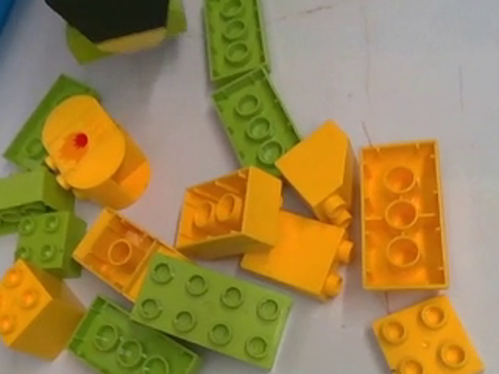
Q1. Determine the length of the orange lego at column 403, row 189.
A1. About 6.2cm.

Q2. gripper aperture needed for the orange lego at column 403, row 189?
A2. Roughly 3.1cm.

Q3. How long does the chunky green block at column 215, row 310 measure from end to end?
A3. Roughly 6.2cm at its longest.

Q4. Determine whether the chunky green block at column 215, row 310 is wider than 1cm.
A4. yes

